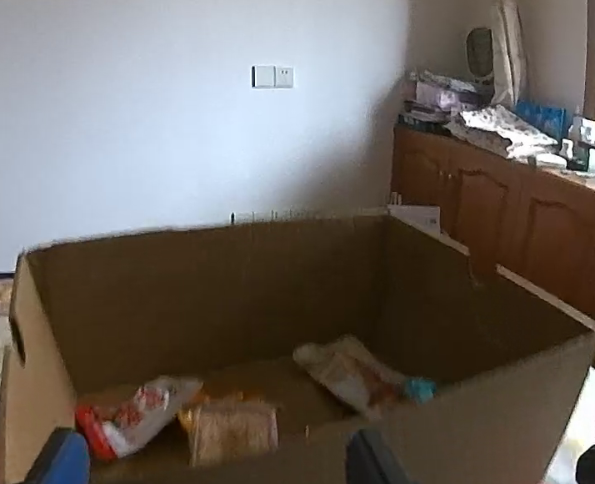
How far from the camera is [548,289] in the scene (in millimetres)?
1571

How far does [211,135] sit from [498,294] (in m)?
1.746

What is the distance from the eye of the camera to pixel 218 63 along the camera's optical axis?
187.3 cm

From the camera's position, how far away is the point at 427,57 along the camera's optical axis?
222.0 cm

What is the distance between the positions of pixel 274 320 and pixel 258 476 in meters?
0.261

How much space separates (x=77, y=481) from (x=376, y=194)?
2.300m

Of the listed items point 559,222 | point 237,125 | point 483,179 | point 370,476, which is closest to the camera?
point 370,476

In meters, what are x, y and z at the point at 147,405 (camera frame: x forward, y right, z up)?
(0.333, -0.103, -0.113)

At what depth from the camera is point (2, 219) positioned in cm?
171.1

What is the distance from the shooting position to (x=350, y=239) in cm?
43.3

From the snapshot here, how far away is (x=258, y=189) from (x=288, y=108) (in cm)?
36.1

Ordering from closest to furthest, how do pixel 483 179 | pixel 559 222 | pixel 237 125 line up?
1. pixel 559 222
2. pixel 483 179
3. pixel 237 125

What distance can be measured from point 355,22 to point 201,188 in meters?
0.963

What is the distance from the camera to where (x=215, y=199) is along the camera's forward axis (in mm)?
2053

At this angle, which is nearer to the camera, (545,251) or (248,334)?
(248,334)

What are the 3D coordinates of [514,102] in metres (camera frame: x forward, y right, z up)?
(1.919, 0.897, 0.584)

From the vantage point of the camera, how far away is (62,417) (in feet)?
0.919

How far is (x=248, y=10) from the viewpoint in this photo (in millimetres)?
1847

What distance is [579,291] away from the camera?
1455 millimetres

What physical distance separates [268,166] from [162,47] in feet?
2.126

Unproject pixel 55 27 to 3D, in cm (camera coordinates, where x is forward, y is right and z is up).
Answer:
(157.4, -82.5, 79.8)

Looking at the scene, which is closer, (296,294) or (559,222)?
(296,294)

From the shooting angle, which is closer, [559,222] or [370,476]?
[370,476]
